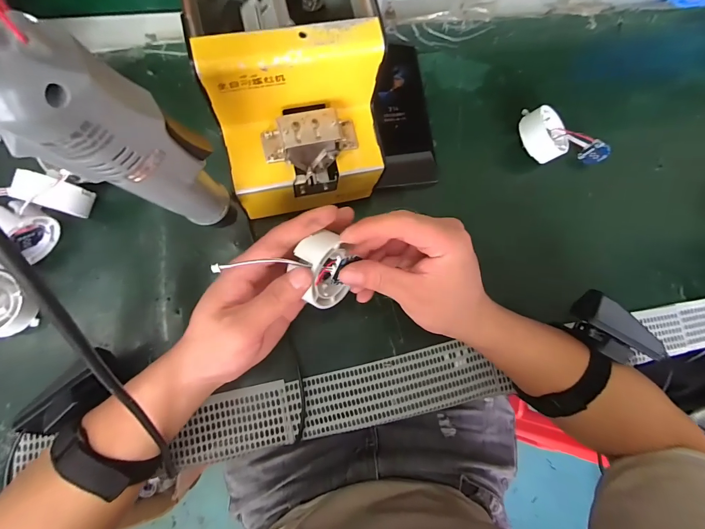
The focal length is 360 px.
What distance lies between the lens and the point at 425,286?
0.834ft

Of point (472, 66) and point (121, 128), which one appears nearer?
point (121, 128)

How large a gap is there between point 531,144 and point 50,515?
49.9 centimetres

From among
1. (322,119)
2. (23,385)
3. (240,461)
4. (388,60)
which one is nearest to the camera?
(322,119)

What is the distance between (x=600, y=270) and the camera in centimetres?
40.0

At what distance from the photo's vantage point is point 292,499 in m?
0.447

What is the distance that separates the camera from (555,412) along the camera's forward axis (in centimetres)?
30.9

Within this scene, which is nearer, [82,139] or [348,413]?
[82,139]

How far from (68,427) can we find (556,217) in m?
0.488

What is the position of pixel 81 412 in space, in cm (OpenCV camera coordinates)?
(-19.6, 10.7, 25.8)

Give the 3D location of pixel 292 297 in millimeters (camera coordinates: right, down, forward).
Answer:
(-39, 22, 235)

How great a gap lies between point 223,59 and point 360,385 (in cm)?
28.5

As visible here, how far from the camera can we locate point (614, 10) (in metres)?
0.422

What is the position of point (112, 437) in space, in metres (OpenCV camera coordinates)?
(-0.167, 0.120, 0.248)

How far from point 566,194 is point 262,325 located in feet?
1.214

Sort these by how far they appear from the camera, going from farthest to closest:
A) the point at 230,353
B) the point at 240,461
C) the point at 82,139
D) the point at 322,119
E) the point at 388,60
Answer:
the point at 240,461 > the point at 388,60 > the point at 322,119 > the point at 230,353 > the point at 82,139

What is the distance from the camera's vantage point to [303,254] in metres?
0.248

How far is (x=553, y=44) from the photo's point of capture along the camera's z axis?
16.59 inches

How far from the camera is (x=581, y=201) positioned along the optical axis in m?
0.407

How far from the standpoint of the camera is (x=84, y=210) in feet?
1.035

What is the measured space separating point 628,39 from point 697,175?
0.610 feet

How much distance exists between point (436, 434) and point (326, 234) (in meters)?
0.376

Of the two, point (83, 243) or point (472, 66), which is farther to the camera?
point (472, 66)
